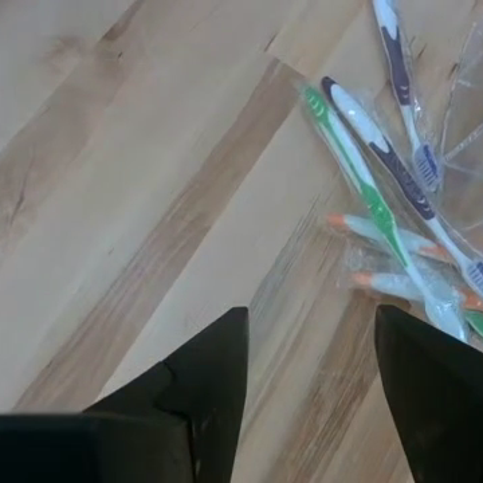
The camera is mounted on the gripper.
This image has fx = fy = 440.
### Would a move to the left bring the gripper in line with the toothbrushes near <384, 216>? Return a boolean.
false

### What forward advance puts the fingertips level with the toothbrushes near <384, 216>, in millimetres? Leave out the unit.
155

